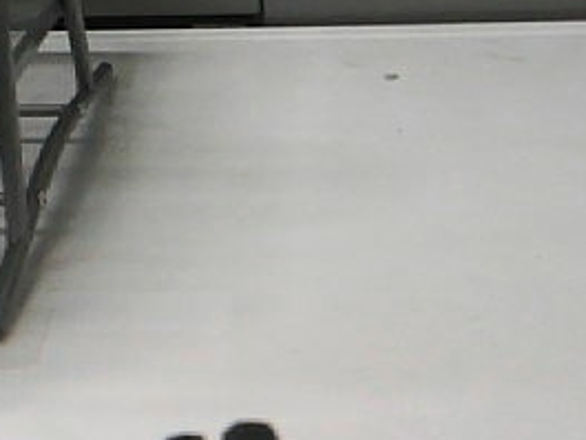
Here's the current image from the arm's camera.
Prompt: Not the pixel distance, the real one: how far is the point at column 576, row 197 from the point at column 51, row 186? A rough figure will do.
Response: About 10 in, straight-line.

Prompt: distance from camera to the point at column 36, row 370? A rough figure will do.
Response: Depth: 16 in.

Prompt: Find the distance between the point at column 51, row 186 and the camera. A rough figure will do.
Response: Depth: 21 in.

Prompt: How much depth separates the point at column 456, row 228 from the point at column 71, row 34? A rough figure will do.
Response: The gap is 4 in.

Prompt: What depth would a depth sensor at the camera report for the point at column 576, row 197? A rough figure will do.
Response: Its depth is about 21 in.

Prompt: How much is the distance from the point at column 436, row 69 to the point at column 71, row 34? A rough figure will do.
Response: Straight line: 9 in.

